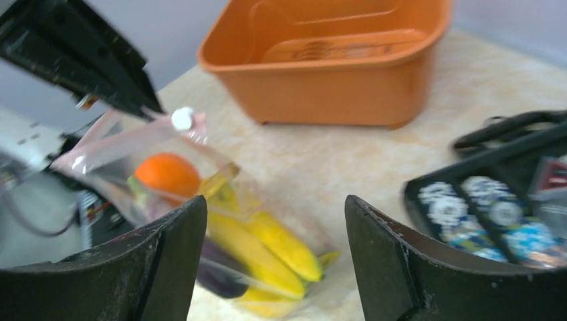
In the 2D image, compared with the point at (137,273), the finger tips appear higher.
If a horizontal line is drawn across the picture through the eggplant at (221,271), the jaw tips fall above it.
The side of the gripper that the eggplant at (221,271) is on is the left.
